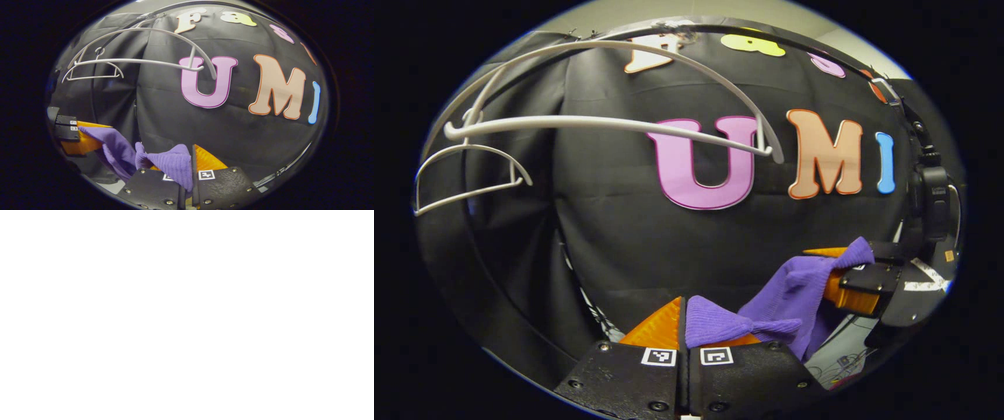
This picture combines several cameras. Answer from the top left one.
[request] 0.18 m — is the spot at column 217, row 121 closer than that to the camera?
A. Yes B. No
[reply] B
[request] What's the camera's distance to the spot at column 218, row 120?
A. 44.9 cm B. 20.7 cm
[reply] A
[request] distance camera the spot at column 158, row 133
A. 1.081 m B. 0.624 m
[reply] B
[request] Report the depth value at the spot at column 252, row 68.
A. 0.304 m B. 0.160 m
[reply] A
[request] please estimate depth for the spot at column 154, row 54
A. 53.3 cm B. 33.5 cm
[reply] A
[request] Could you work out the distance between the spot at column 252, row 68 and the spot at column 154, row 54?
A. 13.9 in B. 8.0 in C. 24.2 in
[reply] C
